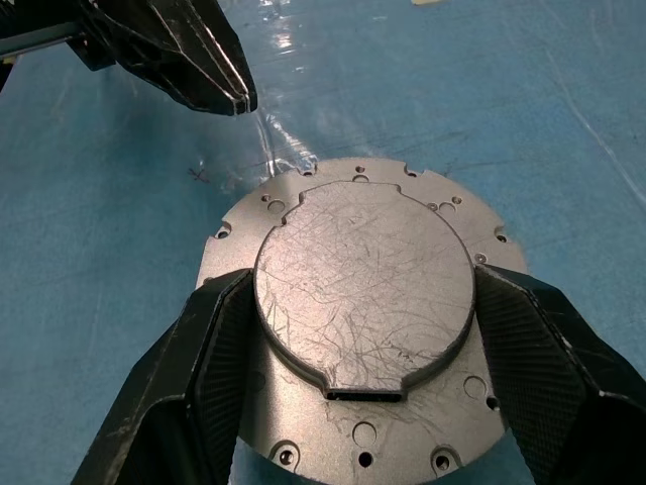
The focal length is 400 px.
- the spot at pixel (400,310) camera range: 8.9 cm
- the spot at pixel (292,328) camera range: 8.7 cm
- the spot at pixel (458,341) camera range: 8.5 cm
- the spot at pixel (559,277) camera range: 12.8 cm
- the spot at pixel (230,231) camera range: 11.0 cm
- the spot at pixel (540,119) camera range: 16.4 cm
